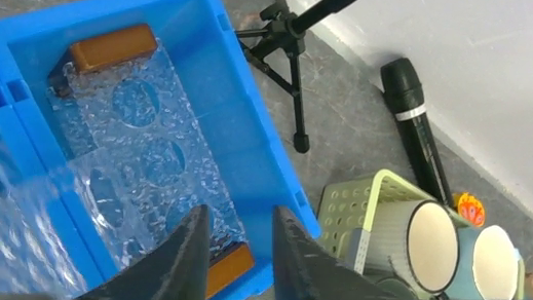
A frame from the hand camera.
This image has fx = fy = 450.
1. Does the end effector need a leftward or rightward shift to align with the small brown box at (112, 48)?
Left
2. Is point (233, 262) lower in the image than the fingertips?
Yes
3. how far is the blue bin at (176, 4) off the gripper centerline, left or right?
1.7 inches to the left
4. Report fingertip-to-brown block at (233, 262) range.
About 7.0 inches
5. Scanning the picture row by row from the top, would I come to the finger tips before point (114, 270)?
Yes
